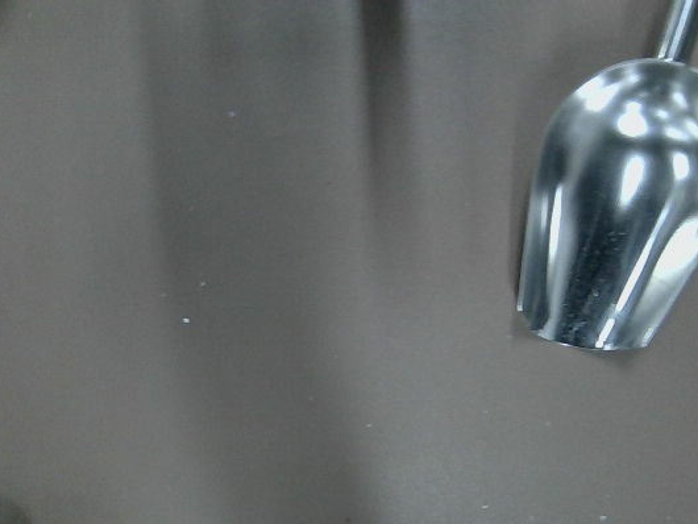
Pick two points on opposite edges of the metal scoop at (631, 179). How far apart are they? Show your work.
True size ≈ 14.8 cm
Edges: (539, 335), (697, 70)
Size in the image = √((697 − 539)² + (335 − 70)²) = 309 px
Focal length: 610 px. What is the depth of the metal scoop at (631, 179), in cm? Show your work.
Depth = focal length × true size / size in the image = 610 × 14.8 / 309 = 29.2 cm
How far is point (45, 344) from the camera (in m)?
0.35
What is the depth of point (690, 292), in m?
0.34
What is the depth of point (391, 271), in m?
0.34
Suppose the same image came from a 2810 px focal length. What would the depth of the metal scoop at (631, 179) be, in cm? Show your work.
Depth = focal length × true size / size in the image = 2810 × 14.8 / 309 = 134.6 cm
